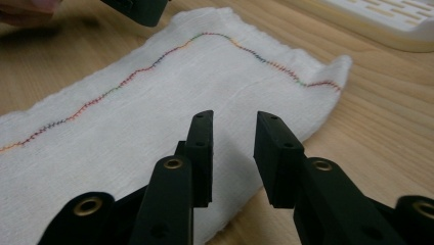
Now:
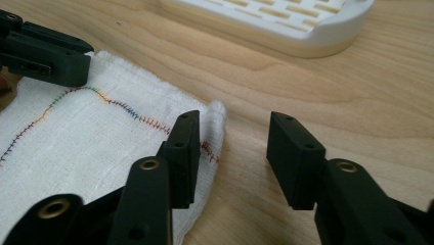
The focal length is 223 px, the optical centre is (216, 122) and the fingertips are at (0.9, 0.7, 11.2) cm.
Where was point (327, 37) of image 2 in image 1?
[429, 32]
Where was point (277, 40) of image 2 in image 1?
[380, 31]
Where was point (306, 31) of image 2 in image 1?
[410, 26]
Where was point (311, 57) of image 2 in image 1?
[408, 51]
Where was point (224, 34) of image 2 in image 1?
[328, 21]
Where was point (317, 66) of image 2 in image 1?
[412, 58]
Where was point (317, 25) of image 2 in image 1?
[423, 21]
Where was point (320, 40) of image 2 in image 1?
[422, 35]
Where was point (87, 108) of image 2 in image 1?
[222, 47]
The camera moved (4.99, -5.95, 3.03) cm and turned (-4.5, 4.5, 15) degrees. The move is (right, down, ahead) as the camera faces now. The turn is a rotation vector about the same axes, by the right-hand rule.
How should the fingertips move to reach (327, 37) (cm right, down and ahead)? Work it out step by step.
Same point in image 1: (429, 32)
Lens distortion: small
Corrected for the turn = (429, 32) rotated by (4.5, -4.5, -15) degrees = (375, -32)
Shift in y = -32 − 37 = -69 px
Pixels from centre = -32 − 122 = -154 px
Depth = (focal length × move down − pixels from centre × move ahead) ÷ shift = (223 × (-5.95) − (-154) × 3.03) ÷ (-69) = (-1326.85 − (-466.62)) ÷ (-69) = -860.23 ÷ (-69) = 12.5 cm
Right of the camera = (x − centre x) × depth ÷ focal length = (327 − 216) × 12.5 ÷ 223 = 6.2 cm
Down from the camera = (y − centre y) × depth ÷ focal length = (37 − 122) × 12.5 ÷ 223 = -4.8 cm
Offset = (right, down, depth) − fingertips = (6.2, -4.8, 12.5) − (0.9, 0.7, 11.2) = (5.3, -5.5, 1.3) cm
Between the fingers? no
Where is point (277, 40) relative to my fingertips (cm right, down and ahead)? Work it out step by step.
Same point in image 1: (380, 31)
Lens distortion: small
Corrected for the turn = (380, 31) rotated by (4.5, -4.5, -15) degrees = (330, -22)
Shift in y = -22 − 40 = -62 px
Pixels from centre = -22 − 122 = -144 px
Depth = (focal length × move down − pixels from centre × move ahead) ÷ shift = (223 × (-5.95) − (-144) × 3.03) ÷ (-62) = (-1326.85 − (-436.32)) ÷ (-62) = -890.53 ÷ (-62) = 14.4 cm
Right of the camera = (x − centre x) × depth ÷ focal length = (277 − 216) × 14.4 ÷ 223 = 3.9 cm
Down from the camera = (y − centre y) × depth ÷ focal length = (40 − 122) × 14.4 ÷ 223 = -5.3 cm
Offset = (right, down, depth) − fingertips = (3.9, -5.3, 14.4) − (0.9, 0.7, 11.2) = (3.0, -6.0, 3.2) cm
Between the fingers? no
